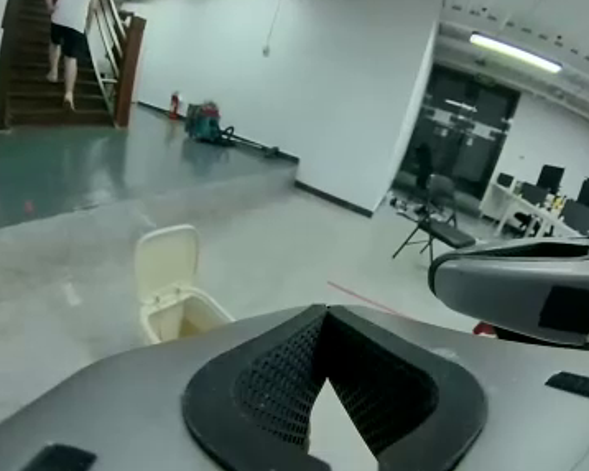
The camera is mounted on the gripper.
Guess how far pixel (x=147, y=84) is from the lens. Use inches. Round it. 147 in.
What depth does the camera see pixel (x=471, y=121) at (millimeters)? 3646 mm.
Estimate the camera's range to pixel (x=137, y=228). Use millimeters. 1367 mm.
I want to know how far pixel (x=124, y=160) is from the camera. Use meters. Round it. 1.66 m.
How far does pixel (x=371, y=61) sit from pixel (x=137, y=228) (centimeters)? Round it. 262 cm.
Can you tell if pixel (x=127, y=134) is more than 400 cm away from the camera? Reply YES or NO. NO.
